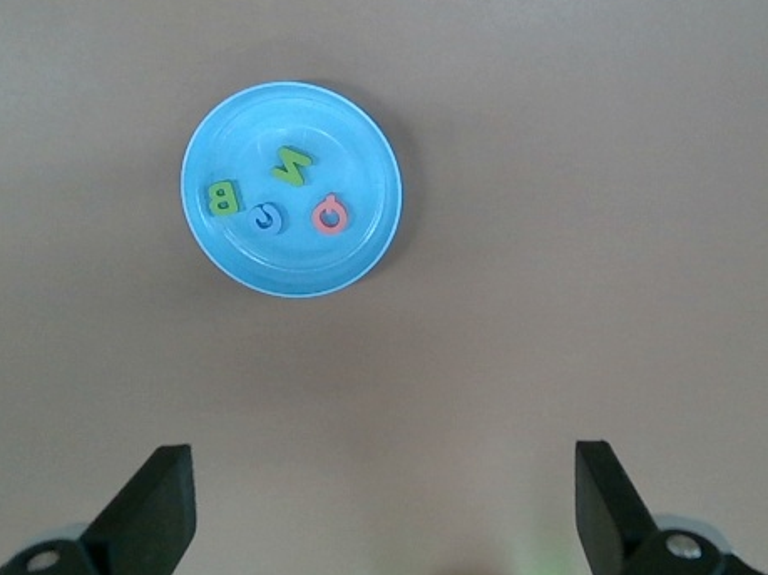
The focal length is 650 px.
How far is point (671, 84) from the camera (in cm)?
56.9
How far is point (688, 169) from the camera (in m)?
0.588
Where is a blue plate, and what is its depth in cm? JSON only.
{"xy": [291, 178], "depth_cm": 59.2}
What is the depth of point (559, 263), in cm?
61.5
